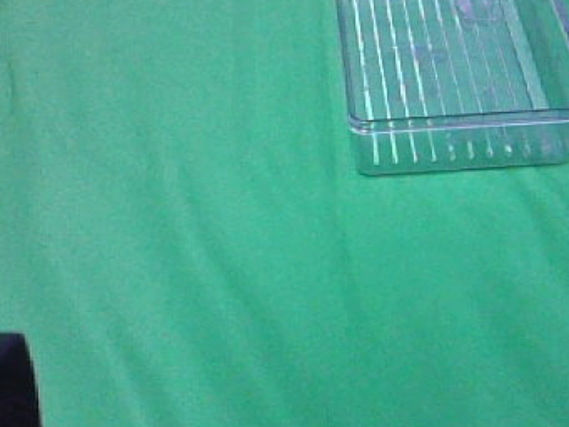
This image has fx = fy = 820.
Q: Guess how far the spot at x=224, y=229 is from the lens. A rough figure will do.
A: 44 cm, roughly.
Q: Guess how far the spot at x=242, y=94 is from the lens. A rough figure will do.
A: 50 cm, roughly.
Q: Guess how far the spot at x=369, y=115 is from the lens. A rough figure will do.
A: 49 cm, roughly.
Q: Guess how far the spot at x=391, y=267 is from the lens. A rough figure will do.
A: 42 cm, roughly.
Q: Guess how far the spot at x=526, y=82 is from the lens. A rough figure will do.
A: 50 cm, roughly.
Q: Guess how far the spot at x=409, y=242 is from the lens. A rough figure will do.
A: 43 cm, roughly.
